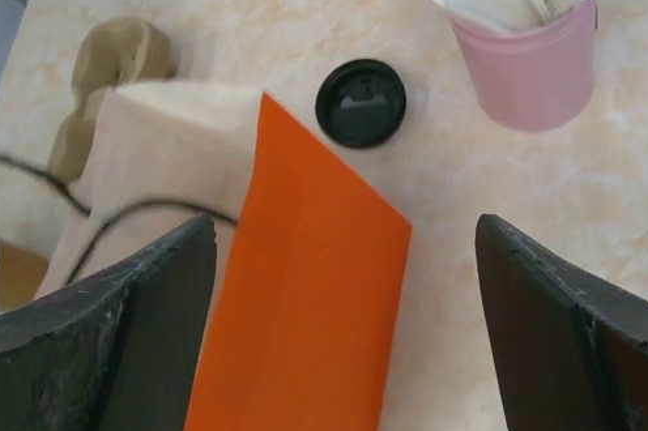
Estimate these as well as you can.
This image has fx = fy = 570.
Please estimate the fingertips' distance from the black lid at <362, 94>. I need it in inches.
17 inches

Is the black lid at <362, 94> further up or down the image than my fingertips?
up

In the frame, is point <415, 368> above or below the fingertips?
below

